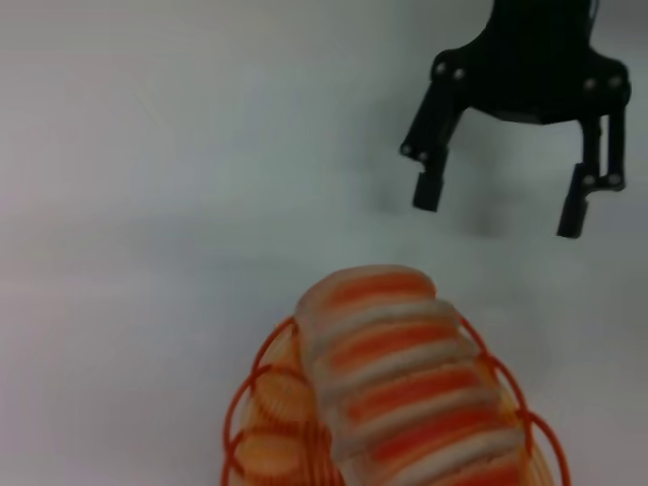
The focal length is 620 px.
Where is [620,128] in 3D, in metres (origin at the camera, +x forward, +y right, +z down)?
(0.270, 0.131, -0.051)

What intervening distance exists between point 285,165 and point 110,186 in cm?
11.9

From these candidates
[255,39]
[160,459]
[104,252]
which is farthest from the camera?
[255,39]

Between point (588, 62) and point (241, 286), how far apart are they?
215 mm

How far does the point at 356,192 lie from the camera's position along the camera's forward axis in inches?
15.27

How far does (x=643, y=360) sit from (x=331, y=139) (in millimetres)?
225

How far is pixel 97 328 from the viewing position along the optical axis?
0.363 m

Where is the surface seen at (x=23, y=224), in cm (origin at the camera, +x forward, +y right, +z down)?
(41.2, -19.4, -1.4)

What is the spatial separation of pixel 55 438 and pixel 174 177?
17.6cm

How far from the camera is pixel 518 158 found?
15.13 inches

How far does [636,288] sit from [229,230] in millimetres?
234

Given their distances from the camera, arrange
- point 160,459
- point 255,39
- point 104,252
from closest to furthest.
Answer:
1. point 160,459
2. point 104,252
3. point 255,39

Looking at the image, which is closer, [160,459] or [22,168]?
[160,459]

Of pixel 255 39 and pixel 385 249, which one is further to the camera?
pixel 255 39

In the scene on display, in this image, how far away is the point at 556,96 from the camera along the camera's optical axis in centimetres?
26.9

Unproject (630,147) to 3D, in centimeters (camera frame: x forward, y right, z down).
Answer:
(37.7, 18.9, -6.0)

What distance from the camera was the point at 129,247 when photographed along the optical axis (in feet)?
1.280

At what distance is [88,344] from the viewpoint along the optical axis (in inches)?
14.10

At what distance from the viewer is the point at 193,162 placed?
16.53 inches

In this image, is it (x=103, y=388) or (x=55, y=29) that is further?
(x=55, y=29)

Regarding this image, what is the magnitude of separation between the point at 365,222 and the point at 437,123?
96mm

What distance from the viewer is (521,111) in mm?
278

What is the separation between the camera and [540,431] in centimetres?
30.2
